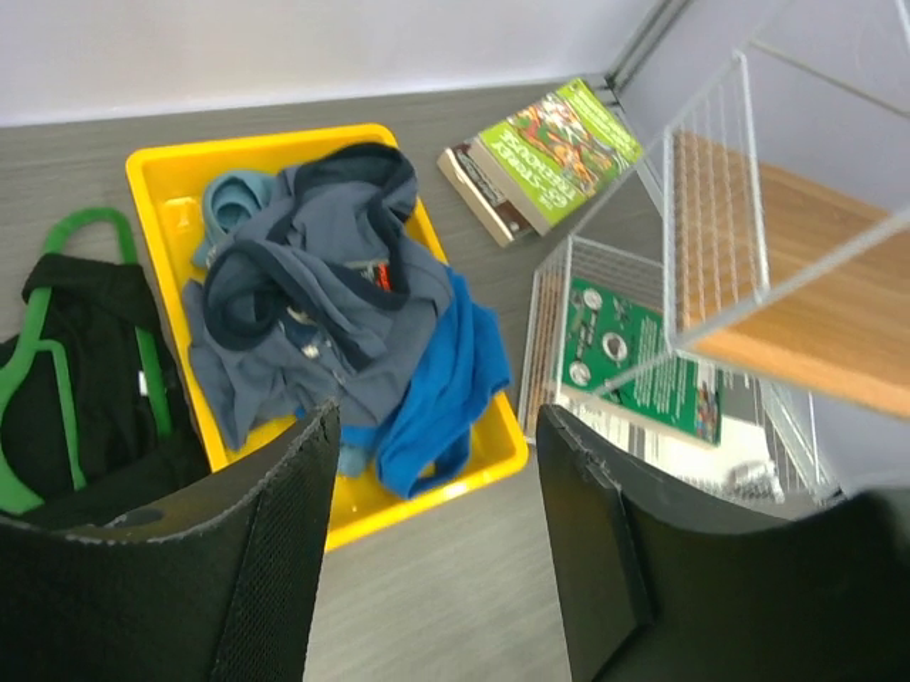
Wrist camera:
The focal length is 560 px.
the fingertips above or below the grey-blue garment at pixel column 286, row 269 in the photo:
Below
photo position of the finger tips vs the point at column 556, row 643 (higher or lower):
Higher
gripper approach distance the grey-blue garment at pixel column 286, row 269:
223 mm
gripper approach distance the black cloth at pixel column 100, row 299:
246 mm
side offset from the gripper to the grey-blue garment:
Left by 119 mm
